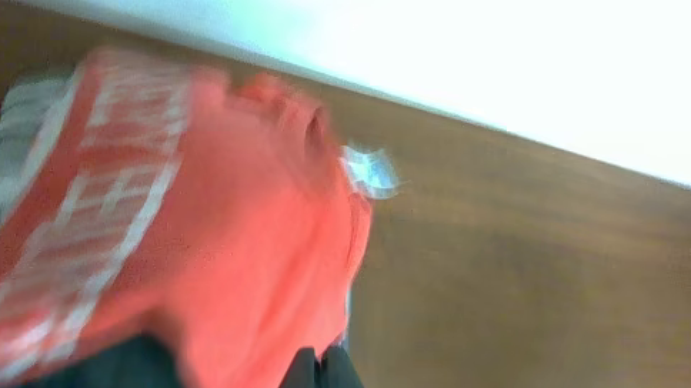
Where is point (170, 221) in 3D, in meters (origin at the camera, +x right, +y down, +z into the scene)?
(-0.087, 0.014, 0.226)

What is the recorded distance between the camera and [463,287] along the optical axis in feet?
1.67

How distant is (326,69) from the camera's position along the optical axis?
510 millimetres

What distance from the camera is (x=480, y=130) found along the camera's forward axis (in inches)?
23.61

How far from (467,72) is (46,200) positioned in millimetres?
460

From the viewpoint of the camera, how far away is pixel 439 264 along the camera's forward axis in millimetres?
502

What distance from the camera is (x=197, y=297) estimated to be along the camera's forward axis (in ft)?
0.74

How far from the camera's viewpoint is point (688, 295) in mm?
716

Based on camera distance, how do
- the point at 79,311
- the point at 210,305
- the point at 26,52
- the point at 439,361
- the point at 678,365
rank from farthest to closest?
1. the point at 678,365
2. the point at 439,361
3. the point at 26,52
4. the point at 210,305
5. the point at 79,311

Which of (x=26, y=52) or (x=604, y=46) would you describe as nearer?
(x=26, y=52)

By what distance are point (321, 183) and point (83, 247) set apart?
143mm

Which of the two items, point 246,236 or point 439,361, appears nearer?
point 246,236

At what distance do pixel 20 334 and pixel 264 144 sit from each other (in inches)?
6.17

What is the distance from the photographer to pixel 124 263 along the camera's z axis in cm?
21.2

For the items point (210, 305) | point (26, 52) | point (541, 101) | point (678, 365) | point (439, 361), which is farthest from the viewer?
point (678, 365)

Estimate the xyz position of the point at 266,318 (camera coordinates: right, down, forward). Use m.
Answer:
(-0.044, 0.069, 0.252)

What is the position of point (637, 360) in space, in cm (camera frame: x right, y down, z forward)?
(38.1, 21.8, 61.2)

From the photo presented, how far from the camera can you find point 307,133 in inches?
12.48

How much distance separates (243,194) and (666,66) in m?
0.51

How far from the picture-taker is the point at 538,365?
20.74 inches

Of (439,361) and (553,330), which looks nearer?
(439,361)

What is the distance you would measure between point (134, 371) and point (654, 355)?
2.232 ft

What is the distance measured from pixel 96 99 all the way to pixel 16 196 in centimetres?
6.2
